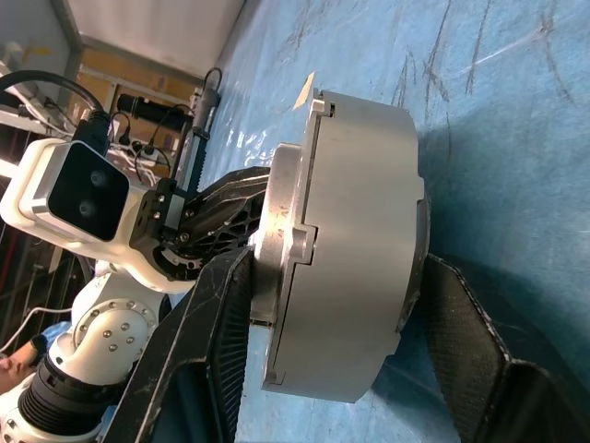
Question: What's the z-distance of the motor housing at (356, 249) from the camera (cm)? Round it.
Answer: 8 cm

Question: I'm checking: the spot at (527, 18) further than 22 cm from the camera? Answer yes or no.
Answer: no

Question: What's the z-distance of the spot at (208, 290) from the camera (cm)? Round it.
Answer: 8 cm

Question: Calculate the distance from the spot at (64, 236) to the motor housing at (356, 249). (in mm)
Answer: 155 mm

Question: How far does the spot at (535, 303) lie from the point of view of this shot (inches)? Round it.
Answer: 3 in

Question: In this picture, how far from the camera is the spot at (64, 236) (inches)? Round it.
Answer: 7 in

